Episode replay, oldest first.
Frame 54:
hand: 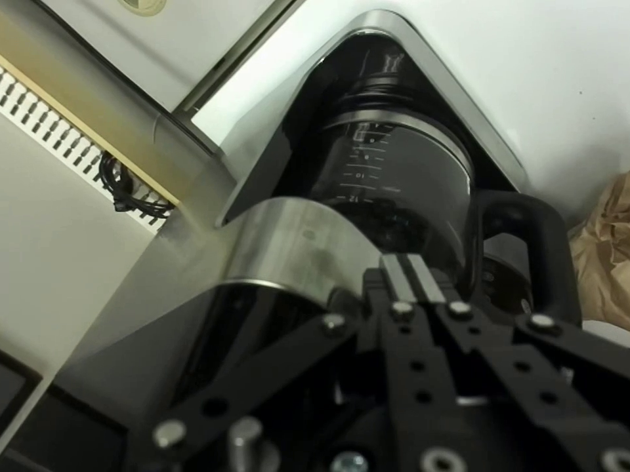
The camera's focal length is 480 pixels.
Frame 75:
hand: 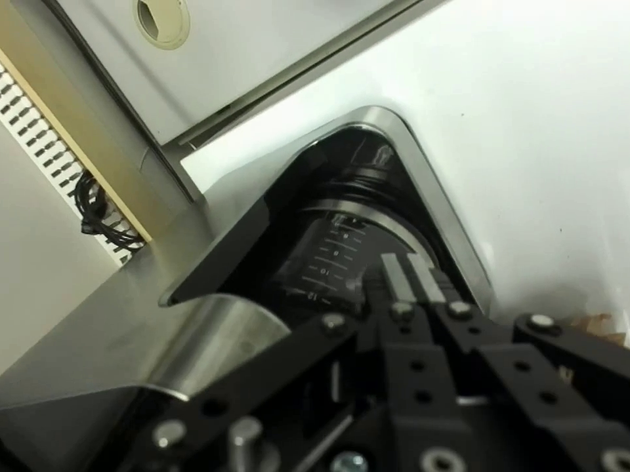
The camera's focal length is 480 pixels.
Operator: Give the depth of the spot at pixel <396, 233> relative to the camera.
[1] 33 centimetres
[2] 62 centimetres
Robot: [1] 33 centimetres
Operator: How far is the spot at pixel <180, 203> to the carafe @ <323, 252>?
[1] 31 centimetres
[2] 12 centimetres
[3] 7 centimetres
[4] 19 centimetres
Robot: [1] 31 centimetres
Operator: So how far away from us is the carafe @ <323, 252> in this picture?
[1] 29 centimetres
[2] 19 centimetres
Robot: [1] 29 centimetres
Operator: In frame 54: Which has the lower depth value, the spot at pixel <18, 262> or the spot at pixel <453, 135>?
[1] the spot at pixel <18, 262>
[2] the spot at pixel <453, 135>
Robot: [2] the spot at pixel <453, 135>
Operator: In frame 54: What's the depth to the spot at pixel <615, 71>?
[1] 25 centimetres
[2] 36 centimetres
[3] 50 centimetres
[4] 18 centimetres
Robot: [2] 36 centimetres
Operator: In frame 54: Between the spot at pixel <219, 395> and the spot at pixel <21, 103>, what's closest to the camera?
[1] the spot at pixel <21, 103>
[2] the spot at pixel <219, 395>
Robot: [2] the spot at pixel <219, 395>
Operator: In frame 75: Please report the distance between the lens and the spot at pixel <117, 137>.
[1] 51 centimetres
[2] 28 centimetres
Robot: [1] 51 centimetres
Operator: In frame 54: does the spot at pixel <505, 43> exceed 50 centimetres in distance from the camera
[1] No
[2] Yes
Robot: [1] No
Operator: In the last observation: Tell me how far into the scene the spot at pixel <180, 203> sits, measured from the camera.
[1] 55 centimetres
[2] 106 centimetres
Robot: [1] 55 centimetres
